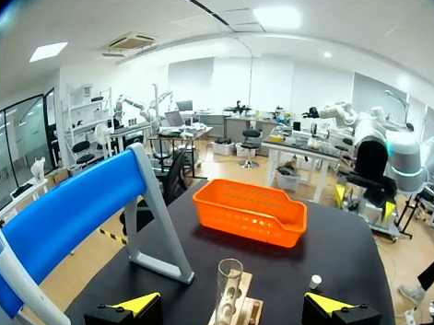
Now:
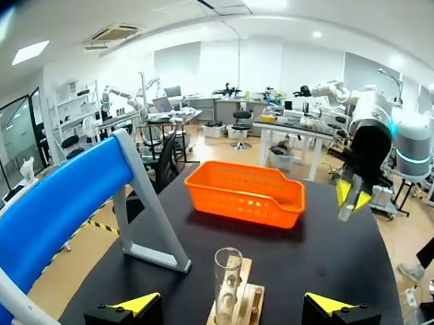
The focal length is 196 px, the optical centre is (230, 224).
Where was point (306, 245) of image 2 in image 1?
[306, 263]
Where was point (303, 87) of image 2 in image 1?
[312, 109]
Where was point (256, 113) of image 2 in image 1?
[265, 133]
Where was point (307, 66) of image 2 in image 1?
[316, 86]
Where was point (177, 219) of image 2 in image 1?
[183, 233]
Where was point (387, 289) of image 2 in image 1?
[383, 308]
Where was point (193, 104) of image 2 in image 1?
[203, 120]
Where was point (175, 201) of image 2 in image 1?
[182, 215]
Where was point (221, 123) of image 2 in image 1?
[230, 141]
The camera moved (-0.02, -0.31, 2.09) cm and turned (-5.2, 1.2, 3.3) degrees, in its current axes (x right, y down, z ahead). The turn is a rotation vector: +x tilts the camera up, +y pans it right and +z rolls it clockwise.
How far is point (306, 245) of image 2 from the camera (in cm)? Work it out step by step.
Match in image 1: (306, 263)
Lens distortion: too large to triangulate
Depth by eye ≈ 42.9 cm
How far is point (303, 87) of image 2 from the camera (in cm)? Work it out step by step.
Match in image 1: (312, 109)
Lens distortion: too large to triangulate
Depth by eye ≈ 133.2 cm
